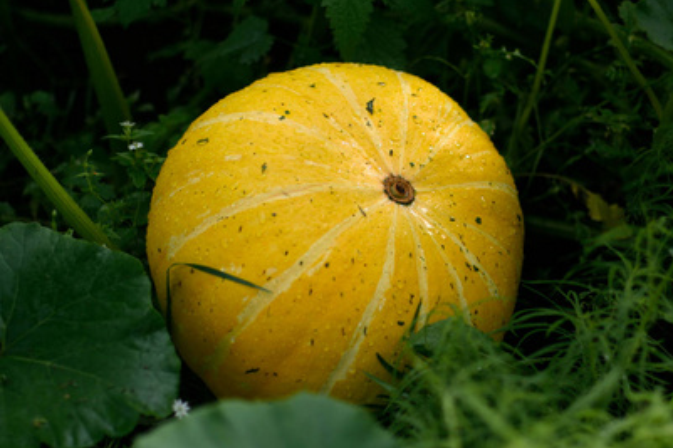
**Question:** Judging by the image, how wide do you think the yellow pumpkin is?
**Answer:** Somewhere near 11.3 in.

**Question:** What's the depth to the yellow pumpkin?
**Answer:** That's 39.2 in.

